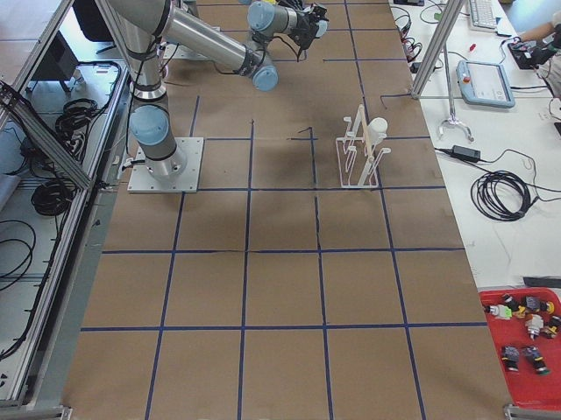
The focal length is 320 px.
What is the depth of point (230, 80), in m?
1.465
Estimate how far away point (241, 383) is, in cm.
87.5
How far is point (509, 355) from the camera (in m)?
0.937
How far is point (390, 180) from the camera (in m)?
1.192
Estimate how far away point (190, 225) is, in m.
1.113
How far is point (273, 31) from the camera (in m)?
0.990
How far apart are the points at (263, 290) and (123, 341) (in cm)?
42.5
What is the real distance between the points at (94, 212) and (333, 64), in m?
1.688
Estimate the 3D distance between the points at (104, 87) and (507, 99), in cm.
255.8
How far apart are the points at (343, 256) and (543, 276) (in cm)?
67.6
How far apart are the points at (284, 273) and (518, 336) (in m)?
0.737
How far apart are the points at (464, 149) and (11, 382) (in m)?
2.216
